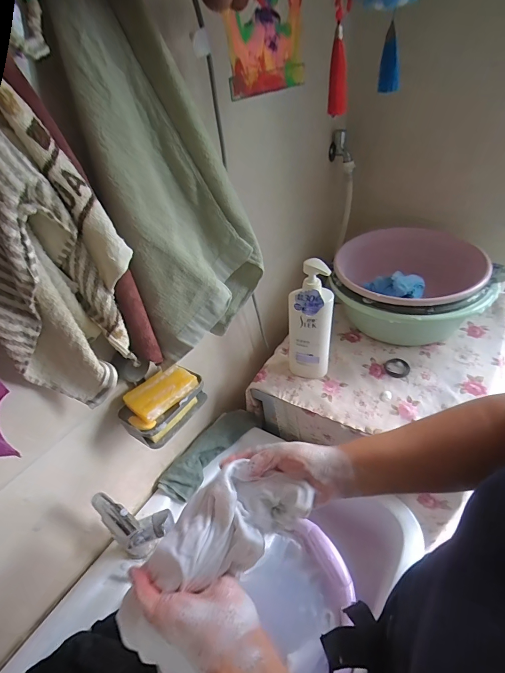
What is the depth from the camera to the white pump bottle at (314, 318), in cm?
70.0
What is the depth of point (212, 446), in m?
0.75
